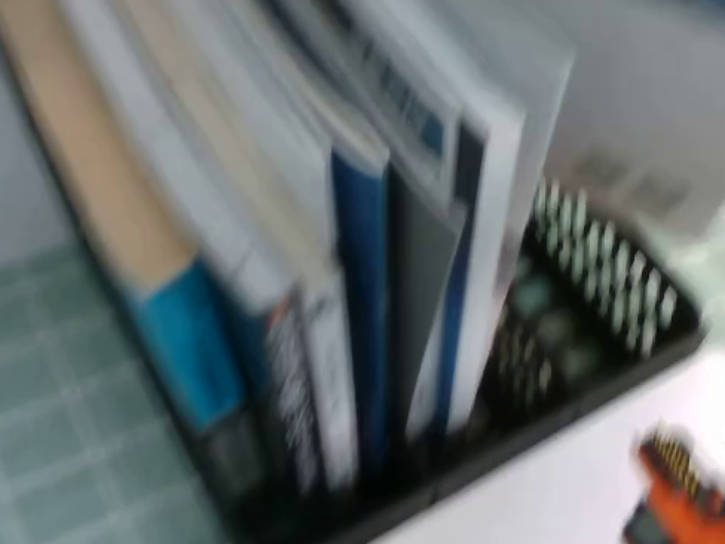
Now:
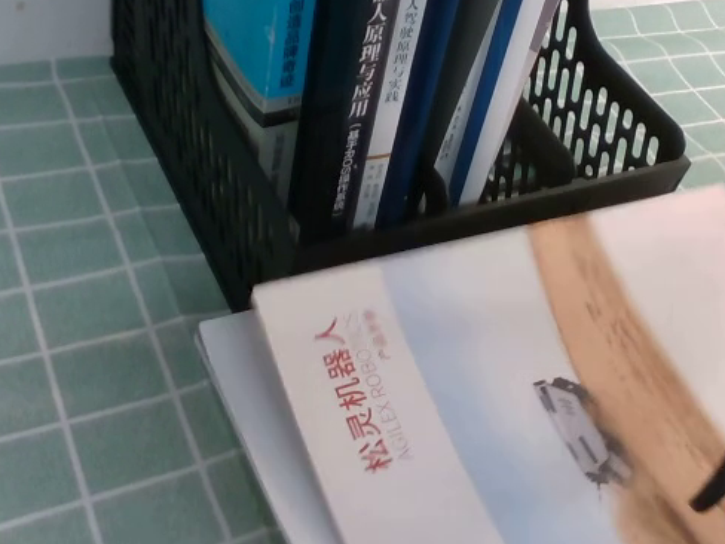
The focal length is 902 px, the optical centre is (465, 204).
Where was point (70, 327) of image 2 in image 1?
out of view
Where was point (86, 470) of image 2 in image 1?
out of view
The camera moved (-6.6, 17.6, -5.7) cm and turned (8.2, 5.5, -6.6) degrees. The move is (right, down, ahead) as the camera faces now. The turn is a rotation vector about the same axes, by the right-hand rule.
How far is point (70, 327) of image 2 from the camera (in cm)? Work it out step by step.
In image 1: out of view, so can't triangulate
Depth by eye ≈ 44.0 cm
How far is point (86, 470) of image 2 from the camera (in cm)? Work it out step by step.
In image 1: out of view, so can't triangulate
Depth by eye ≈ 39.2 cm
